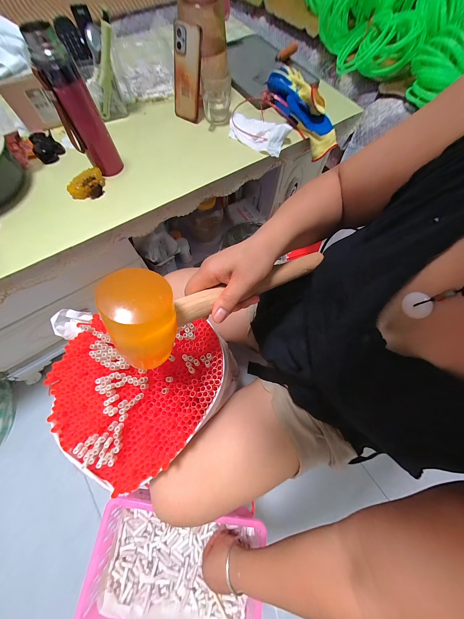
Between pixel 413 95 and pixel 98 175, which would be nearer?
pixel 98 175

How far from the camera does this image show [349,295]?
0.249m

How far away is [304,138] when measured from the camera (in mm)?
597

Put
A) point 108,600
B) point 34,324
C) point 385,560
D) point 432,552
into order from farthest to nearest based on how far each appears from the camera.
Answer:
point 34,324, point 108,600, point 385,560, point 432,552

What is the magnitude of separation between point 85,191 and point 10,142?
25.1 centimetres

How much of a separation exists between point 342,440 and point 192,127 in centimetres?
85.1

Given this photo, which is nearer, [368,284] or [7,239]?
[368,284]

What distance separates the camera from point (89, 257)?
49.2 cm

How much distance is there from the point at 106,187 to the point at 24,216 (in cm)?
18.9

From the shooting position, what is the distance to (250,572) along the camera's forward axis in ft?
1.055

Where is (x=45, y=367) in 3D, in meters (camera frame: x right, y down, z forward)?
(-0.707, 0.219, 0.780)

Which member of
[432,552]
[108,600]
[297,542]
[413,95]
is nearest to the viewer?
[432,552]

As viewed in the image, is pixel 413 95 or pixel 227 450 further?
pixel 413 95

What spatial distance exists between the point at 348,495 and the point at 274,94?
1305 mm

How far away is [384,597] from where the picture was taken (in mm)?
212

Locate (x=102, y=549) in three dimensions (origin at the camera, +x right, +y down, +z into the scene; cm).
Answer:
(-26.3, 48.9, 41.9)

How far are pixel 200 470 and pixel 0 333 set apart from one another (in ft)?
2.142

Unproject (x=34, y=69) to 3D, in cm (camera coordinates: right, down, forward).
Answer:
(-32.8, -39.8, 34.2)

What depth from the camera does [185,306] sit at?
222 millimetres

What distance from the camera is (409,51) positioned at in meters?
0.825

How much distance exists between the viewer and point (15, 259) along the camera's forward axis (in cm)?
43.3

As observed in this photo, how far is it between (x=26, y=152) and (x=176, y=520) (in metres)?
0.864

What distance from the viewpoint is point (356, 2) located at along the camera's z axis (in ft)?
3.356
